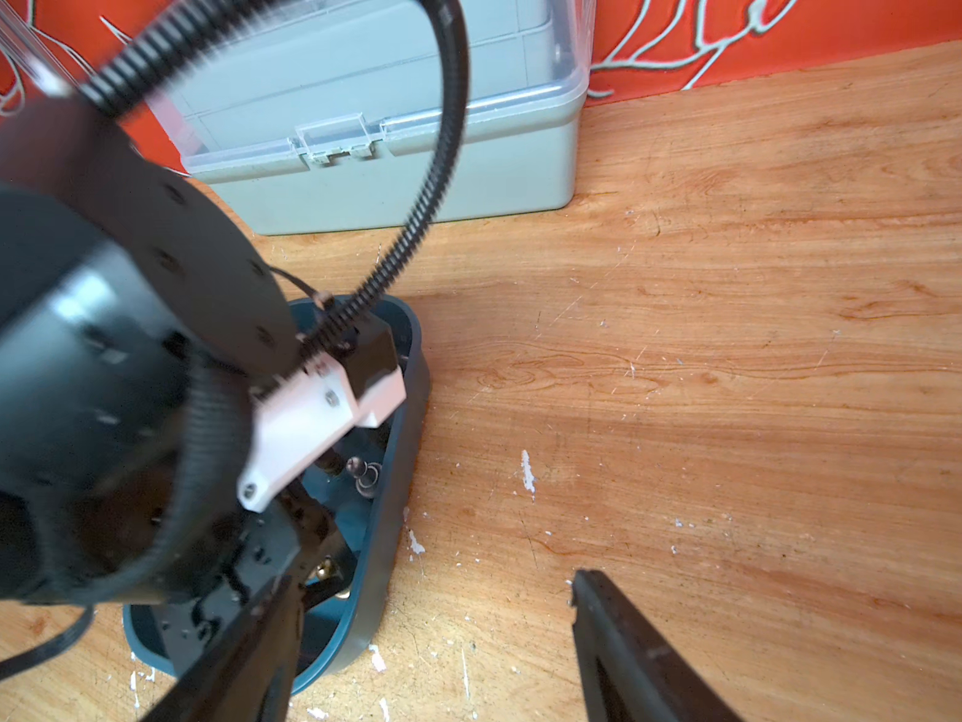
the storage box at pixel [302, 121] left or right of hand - left
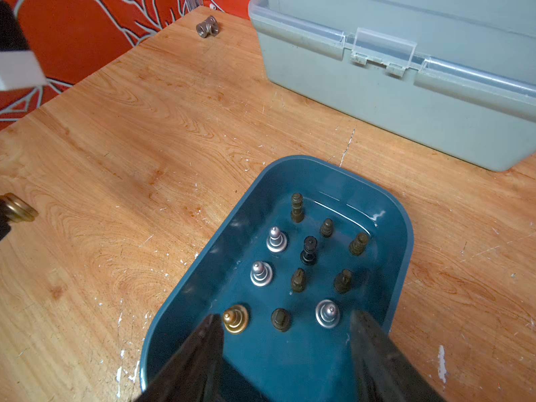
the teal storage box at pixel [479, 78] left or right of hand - right
